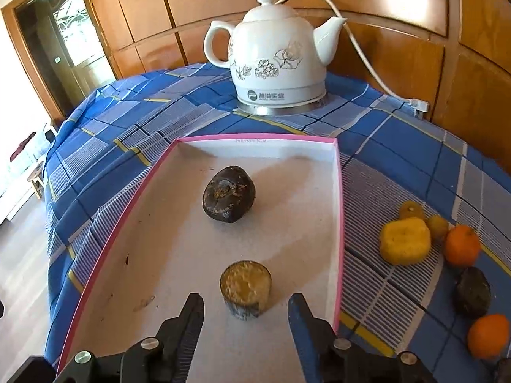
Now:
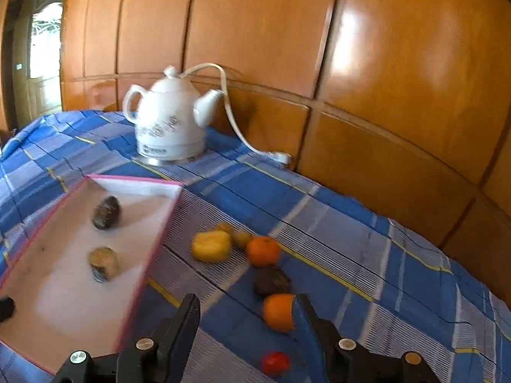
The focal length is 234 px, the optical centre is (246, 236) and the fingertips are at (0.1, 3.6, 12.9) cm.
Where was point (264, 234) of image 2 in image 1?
[448, 215]
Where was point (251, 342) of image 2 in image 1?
[452, 377]
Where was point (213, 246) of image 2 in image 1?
[412, 242]
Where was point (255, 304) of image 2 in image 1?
[454, 322]
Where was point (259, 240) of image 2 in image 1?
[460, 230]
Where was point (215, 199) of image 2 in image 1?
[374, 161]
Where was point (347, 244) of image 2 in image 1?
out of view
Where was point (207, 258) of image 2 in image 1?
[404, 261]
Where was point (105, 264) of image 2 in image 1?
[256, 296]
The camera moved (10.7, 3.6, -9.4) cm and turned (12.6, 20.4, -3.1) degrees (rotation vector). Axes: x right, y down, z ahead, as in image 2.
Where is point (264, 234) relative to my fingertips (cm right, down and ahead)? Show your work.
In image 1: (448, 215)
Lens distortion: too large to triangulate
Depth by eye ≈ 33.2 cm
Right of the camera ≈ 2.7 cm
Down from the camera ≈ -0.4 cm
Offset = (right, down, depth) - fingertips = (2.7, -0.4, 33.2) - (0.1, 3.6, 12.9) = (2.6, -4.0, 20.3) cm
Is that point where the fingertips would close? no
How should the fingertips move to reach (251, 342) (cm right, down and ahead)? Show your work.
In image 1: (452, 377)
Lens distortion: too large to triangulate
Depth by eye ≈ 21.5 cm
Right of the camera ≈ 0.5 cm
Down from the camera ≈ 10.5 cm
Offset = (right, down, depth) - fingertips = (0.5, 10.5, 21.5) - (0.1, 3.6, 12.9) = (0.4, 6.9, 8.6) cm
Is that point where the fingertips would close? no
